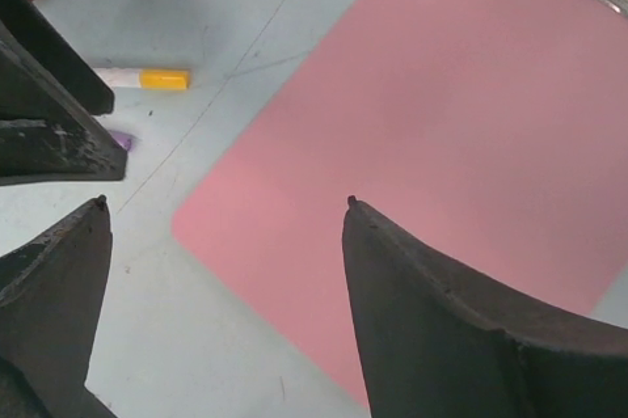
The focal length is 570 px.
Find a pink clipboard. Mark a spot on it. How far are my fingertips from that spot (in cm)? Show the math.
Where the fingertips would meet: at (225, 210), depth ≈ 14.9 cm
Pink clipboard: at (487, 106), depth ≈ 34.3 cm
Forward = object depth − fingertip depth = 34.3 − 14.9 = 19.4 cm
Right of the fingertips ≈ 15.7 cm
Down from the fingertips ≈ -4.1 cm
Straight-line distance = √(forward² + right² + down²) = √(19.4² + 15.7² + (-4.1)²) = 25.3 cm
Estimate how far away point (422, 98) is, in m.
0.349
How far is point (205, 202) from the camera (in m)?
0.356
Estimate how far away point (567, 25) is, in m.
0.344
